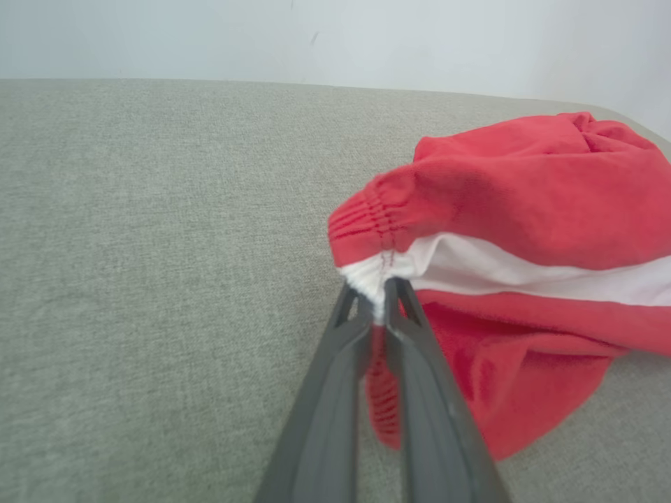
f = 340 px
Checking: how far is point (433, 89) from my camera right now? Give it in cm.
It's 60.6 cm away.
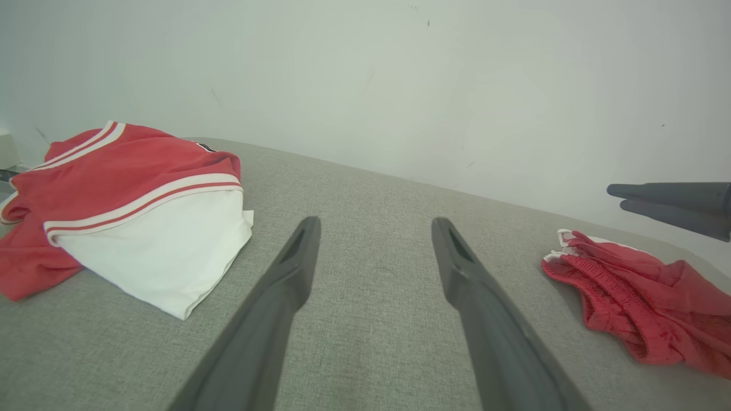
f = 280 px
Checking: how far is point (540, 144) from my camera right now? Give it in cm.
It's 62.3 cm away.
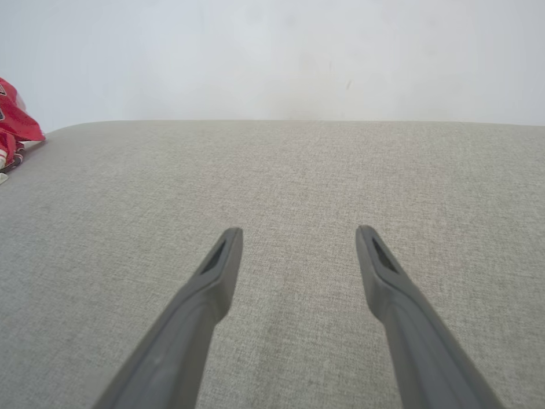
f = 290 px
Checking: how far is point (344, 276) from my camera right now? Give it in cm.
It's 16.6 cm away.
